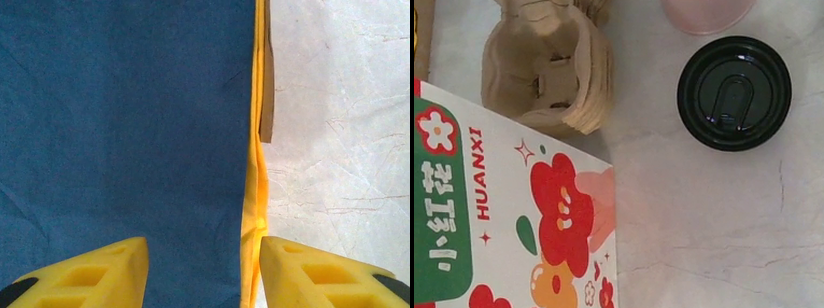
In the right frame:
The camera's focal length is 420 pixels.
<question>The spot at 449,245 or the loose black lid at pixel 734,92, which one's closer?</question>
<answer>the spot at 449,245</answer>
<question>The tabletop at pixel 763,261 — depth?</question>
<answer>33.7 cm</answer>
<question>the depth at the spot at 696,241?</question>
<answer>36.2 cm</answer>
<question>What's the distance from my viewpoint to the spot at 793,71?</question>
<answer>36.6 cm</answer>
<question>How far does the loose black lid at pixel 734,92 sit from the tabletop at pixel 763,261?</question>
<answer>14.2 cm</answer>
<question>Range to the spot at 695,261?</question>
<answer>35.8 cm</answer>
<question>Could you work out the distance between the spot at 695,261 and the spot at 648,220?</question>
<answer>5.7 cm</answer>
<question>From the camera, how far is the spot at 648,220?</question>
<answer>38.4 cm</answer>
